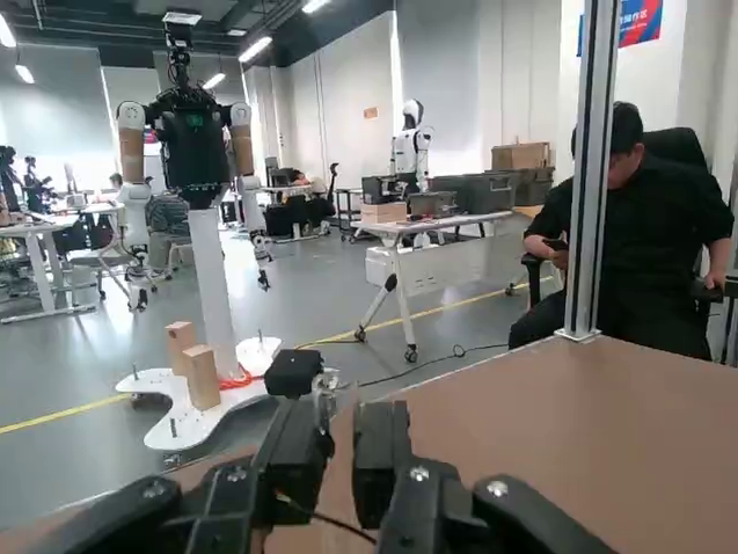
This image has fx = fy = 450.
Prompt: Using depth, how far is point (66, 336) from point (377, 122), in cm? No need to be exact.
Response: 461 cm.

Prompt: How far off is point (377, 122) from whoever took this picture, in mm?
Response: 6260 mm.

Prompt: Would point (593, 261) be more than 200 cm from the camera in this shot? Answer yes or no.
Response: No.

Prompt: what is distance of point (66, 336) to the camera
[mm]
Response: 3199 mm.

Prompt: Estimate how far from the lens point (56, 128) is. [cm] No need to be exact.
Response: 579 cm.

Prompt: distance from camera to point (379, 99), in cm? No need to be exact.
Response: 614 cm.

